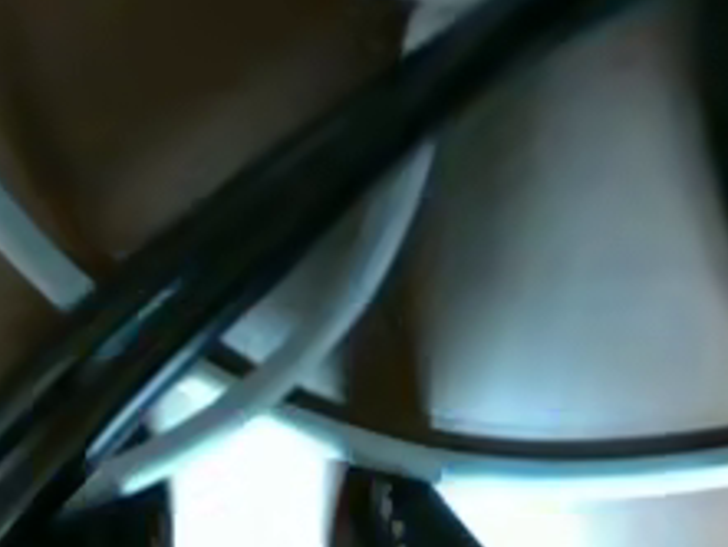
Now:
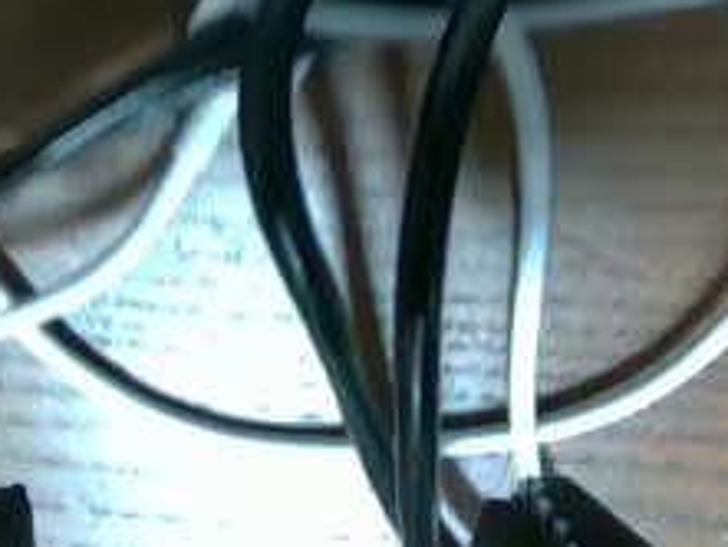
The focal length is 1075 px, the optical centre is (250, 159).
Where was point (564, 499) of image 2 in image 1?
on the gripper
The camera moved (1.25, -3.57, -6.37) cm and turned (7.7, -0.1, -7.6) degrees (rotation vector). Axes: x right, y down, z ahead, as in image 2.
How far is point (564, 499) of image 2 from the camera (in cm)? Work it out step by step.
Match in image 1: it moves with the camera, so can't triangulate
Depth ≈ 8.9 cm
